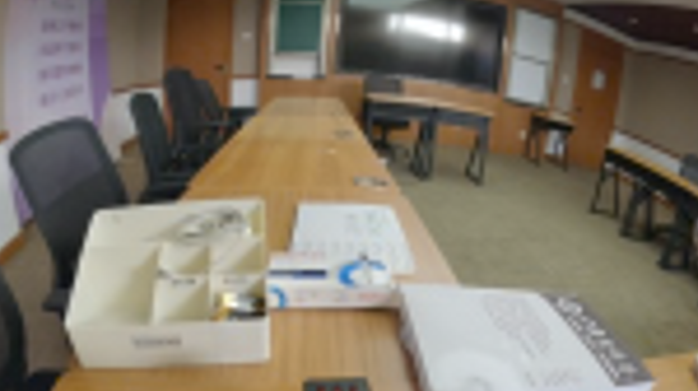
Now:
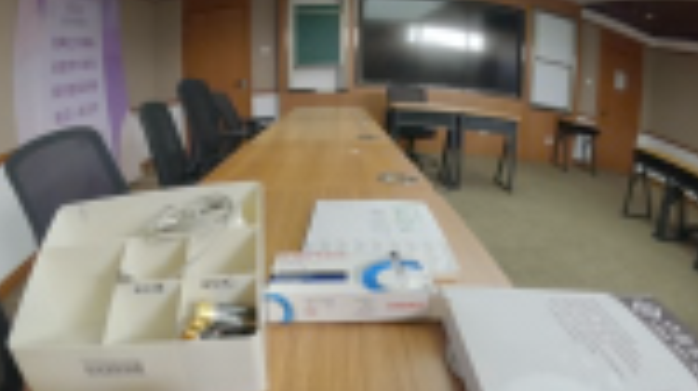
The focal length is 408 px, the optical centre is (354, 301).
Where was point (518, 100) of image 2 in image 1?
[494, 94]
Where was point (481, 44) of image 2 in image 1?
[461, 36]
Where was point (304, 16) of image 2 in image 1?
[287, 5]
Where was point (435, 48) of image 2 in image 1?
[415, 39]
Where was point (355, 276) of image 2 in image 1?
[333, 274]
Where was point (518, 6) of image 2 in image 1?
[500, 3]
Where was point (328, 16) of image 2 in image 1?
[310, 6]
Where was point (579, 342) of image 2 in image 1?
[501, 329]
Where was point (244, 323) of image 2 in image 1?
[255, 309]
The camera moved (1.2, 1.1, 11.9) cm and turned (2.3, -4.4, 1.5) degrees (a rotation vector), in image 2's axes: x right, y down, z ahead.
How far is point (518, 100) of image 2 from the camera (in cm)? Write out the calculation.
Same point in image 1: (494, 94)
Lens distortion: too large to triangulate
Estimated depth ≈ 486.7 cm
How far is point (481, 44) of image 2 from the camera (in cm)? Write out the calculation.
Same point in image 1: (461, 36)
Lens distortion: too large to triangulate
Estimated depth ≈ 446.6 cm
